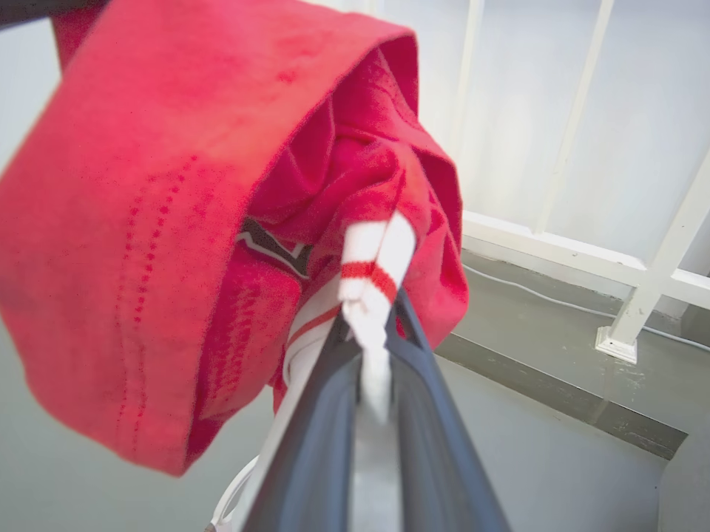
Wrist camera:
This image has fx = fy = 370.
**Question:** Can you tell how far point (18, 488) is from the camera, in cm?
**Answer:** The camera is 53.0 centimetres from point (18, 488).

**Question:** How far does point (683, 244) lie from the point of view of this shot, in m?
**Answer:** Point (683, 244) sits about 0.552 metres away.

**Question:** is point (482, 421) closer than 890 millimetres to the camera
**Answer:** yes

